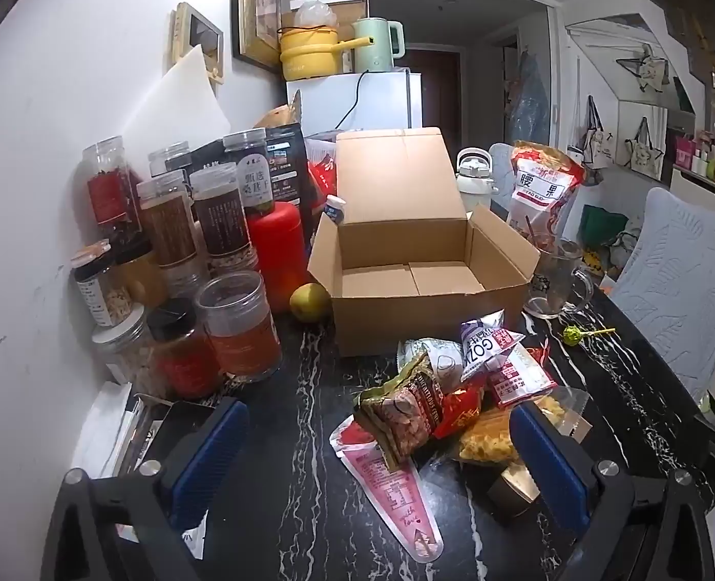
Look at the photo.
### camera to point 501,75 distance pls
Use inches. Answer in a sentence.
I'd estimate 96.4 inches.

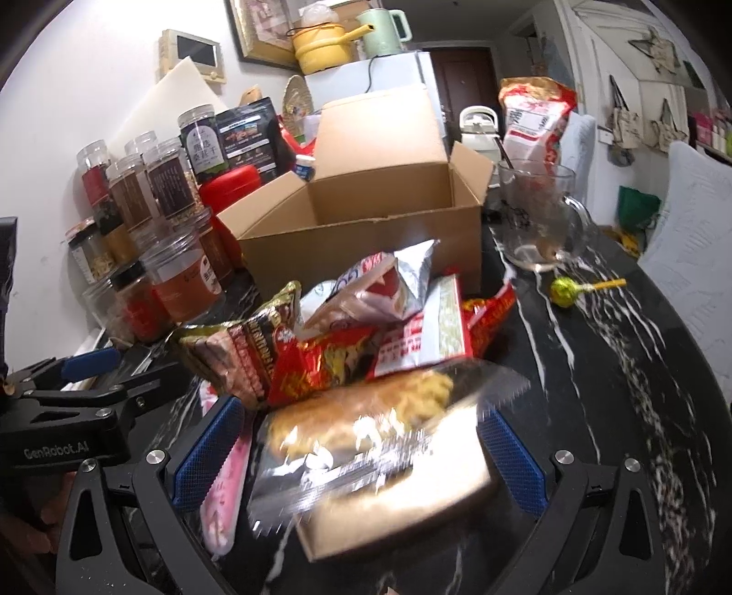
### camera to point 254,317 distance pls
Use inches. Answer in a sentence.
I'd estimate 6.8 inches.

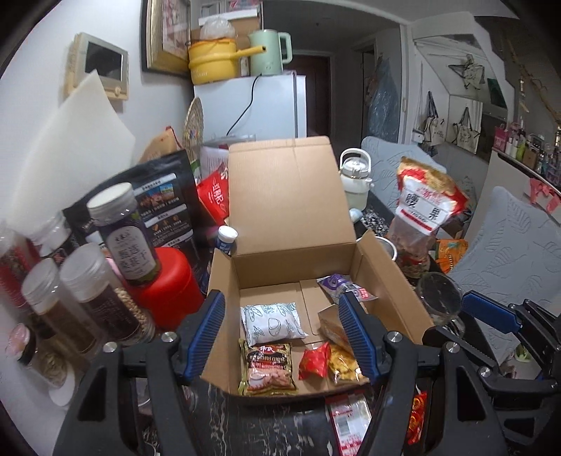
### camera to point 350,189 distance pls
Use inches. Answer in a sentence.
I'd estimate 23.3 inches.

